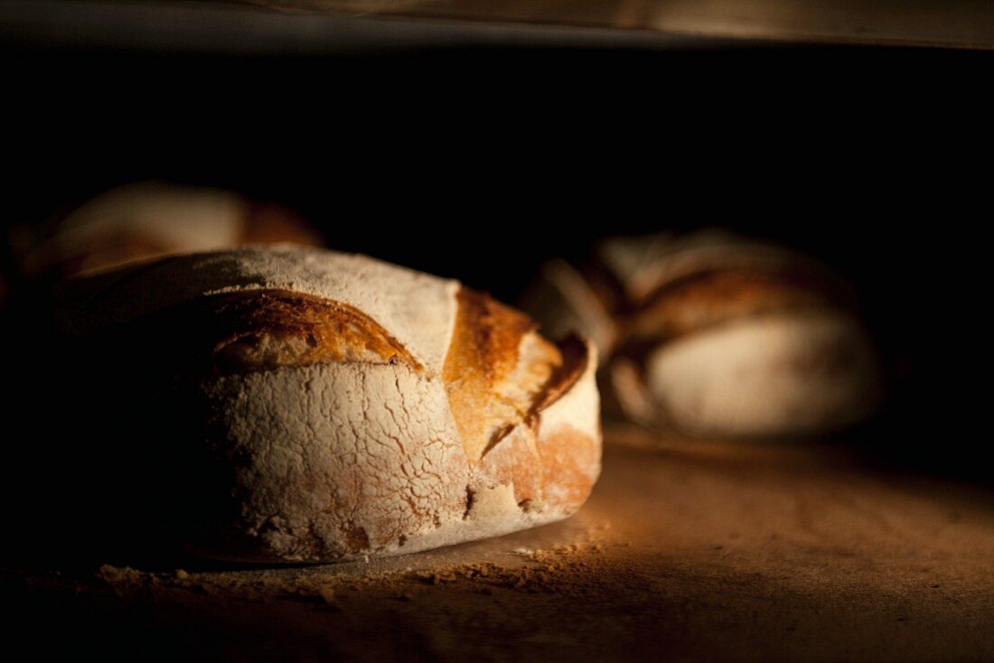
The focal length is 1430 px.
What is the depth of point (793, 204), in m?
1.096
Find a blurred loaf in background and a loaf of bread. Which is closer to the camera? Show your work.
Blurred loaf in background: pixel (717, 334), depth ≈ 88.1 cm
Loaf of bread: pixel (336, 402), depth ≈ 56.6 cm
Comparison: 56.6 < 88.1
Closer to the camera: loaf of bread
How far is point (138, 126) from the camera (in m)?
1.063
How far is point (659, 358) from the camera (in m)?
0.882
